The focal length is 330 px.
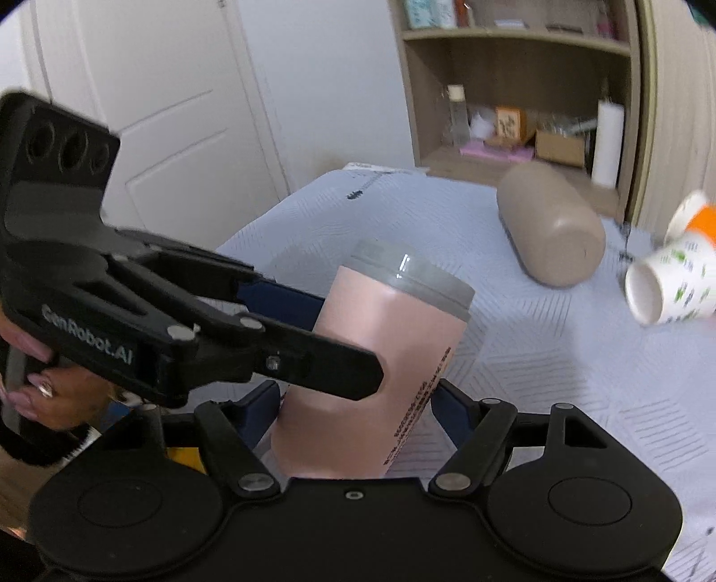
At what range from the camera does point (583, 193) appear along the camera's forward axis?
51.6 centimetres

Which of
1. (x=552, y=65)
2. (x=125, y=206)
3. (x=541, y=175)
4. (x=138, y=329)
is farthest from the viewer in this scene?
(x=125, y=206)

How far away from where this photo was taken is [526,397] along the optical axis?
181 mm

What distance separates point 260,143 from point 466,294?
145.3 cm

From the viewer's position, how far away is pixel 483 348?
0.214 metres

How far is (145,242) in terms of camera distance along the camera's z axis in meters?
0.143

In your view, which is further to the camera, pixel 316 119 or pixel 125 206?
pixel 316 119

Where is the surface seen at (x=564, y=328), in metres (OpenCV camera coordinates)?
(0.155, 0.013, 0.210)

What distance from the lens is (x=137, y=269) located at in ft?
0.321

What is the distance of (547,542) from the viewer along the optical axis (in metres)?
0.036

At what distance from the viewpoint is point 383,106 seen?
1.007 m

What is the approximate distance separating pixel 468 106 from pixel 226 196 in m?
0.991

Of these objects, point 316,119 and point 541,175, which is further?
point 316,119

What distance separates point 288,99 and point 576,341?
141.0cm

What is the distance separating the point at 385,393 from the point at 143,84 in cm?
129.4

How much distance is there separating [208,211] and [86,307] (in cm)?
132.3

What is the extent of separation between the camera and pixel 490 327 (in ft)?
0.740

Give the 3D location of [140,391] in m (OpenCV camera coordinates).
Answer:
(-0.052, 0.020, 0.067)

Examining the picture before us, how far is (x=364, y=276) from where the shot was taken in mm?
114

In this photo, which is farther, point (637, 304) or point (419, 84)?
point (419, 84)

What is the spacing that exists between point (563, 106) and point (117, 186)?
138.1 cm

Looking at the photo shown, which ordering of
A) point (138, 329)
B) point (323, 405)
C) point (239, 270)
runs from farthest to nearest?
point (239, 270) → point (323, 405) → point (138, 329)

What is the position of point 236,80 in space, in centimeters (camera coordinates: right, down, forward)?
(-48.6, -94.6, 107.1)
